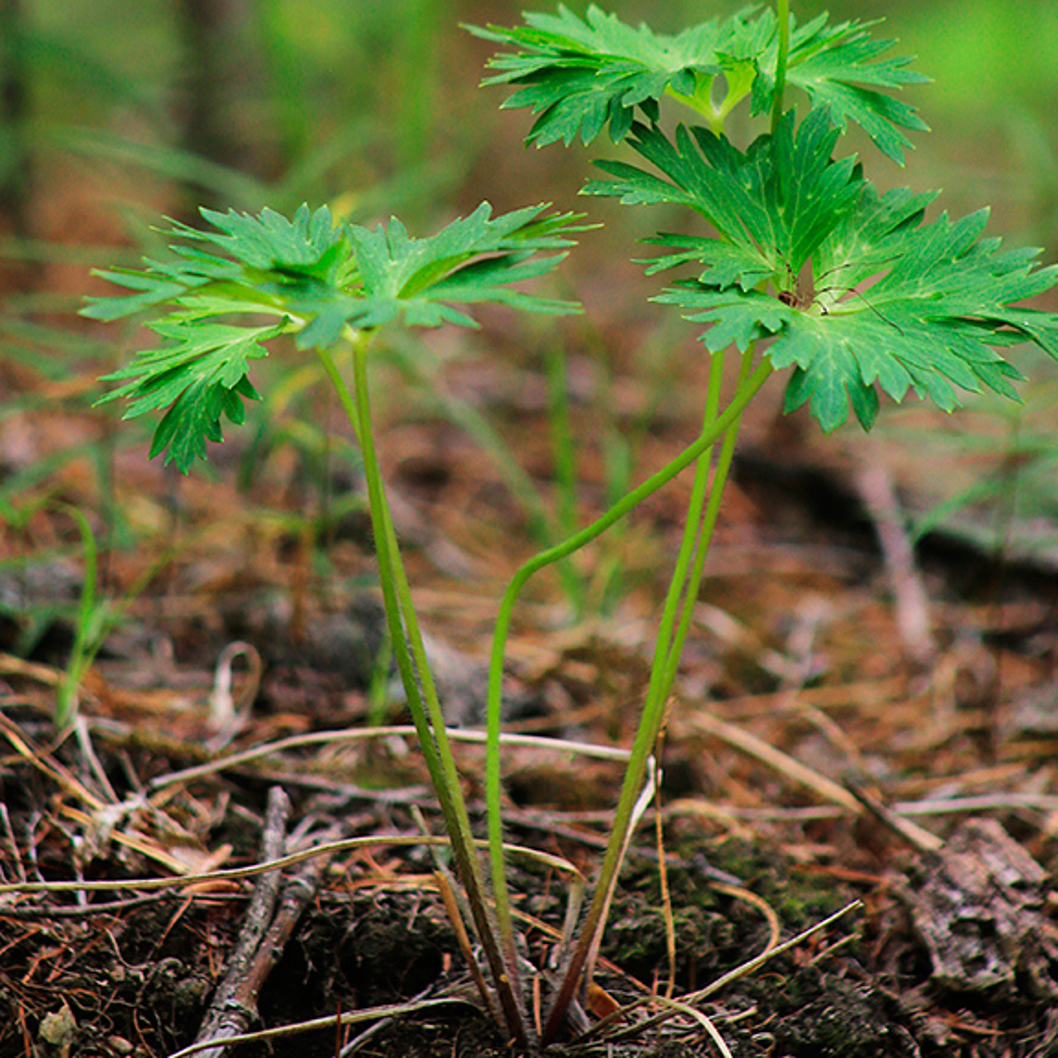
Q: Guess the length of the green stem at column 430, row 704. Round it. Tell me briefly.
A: 13 centimeters.
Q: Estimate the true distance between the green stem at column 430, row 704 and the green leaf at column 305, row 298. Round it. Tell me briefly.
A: roughly 8 centimeters
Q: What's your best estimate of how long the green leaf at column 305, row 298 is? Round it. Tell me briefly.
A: 9 centimeters end to end.
